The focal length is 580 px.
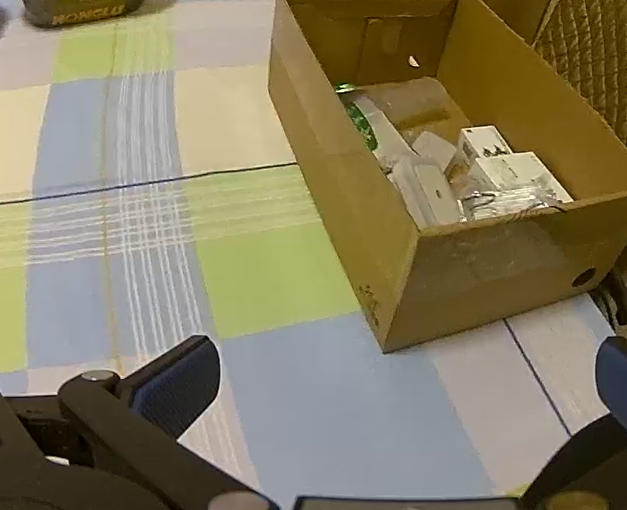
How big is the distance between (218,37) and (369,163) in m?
0.40

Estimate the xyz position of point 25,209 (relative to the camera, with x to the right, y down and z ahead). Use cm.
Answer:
(-25.8, -3.4, 47.0)

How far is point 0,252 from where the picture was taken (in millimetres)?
438

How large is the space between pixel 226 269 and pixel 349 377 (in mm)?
131

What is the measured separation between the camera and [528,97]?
1.660ft

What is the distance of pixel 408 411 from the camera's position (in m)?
0.39

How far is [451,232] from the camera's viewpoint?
1.074 feet

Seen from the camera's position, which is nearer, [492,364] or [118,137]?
[492,364]

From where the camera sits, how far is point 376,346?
422 mm

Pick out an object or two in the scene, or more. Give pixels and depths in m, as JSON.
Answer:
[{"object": "open cardboard box", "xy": [484, 266], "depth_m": 0.368}]

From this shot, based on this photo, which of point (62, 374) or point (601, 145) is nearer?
point (62, 374)

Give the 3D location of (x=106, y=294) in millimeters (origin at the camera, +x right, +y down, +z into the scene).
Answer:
(-160, 32, 427)

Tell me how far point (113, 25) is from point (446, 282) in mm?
547

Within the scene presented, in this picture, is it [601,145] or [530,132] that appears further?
[530,132]

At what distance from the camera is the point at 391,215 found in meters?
0.35

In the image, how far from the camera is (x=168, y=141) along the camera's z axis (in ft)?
1.78

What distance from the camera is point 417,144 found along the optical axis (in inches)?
21.29

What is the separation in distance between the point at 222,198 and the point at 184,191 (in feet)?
0.11
